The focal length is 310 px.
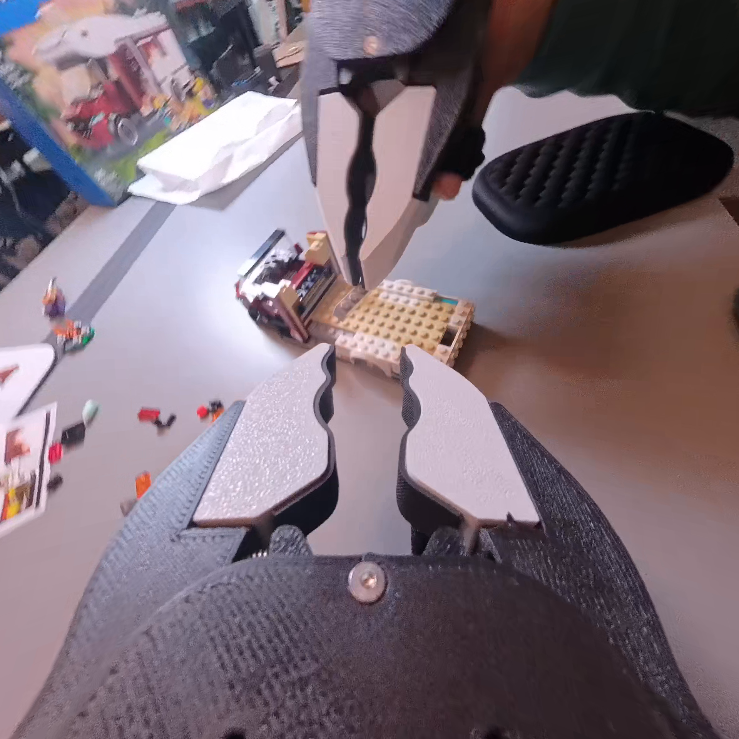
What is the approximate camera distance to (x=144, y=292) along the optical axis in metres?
0.332

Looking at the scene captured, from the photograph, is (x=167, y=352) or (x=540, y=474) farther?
(x=167, y=352)

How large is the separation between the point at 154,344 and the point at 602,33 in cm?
37.7

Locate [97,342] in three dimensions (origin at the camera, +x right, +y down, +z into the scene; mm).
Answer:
(-266, -27, 303)

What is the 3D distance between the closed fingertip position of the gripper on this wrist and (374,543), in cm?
10.2

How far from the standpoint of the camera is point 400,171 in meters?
0.146

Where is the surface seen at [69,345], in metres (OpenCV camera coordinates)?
(-0.290, -0.023, 0.299)

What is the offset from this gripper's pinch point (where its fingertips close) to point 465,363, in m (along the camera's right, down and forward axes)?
(0.065, 0.005, 0.064)

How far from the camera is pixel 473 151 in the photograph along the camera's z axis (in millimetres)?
154

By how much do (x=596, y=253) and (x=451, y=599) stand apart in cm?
27.5

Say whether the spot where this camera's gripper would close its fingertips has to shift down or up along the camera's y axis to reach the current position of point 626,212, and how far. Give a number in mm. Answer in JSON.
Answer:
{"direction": "up", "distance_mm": 111}

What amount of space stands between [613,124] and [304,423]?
38.9 centimetres

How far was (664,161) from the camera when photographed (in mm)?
242

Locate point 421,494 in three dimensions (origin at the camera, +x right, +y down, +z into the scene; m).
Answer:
(0.012, 0.028, 0.069)

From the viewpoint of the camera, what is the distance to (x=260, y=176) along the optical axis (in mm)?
423

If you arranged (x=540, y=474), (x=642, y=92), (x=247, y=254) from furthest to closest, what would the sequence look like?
(x=247, y=254) → (x=642, y=92) → (x=540, y=474)

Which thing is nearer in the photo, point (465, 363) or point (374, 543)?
point (374, 543)

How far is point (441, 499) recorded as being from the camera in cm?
6.7

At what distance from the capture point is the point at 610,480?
15.6 cm

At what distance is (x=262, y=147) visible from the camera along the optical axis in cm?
43.6

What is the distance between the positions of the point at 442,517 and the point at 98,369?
0.339 metres

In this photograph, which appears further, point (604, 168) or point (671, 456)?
point (604, 168)

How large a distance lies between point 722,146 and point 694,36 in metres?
0.114

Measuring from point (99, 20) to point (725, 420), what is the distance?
0.749 m

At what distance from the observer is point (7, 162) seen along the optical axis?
1.417m

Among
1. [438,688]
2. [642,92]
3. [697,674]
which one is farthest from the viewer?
[642,92]

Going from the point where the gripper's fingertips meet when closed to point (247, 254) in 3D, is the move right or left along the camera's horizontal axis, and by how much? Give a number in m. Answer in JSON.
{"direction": "left", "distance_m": 0.129}
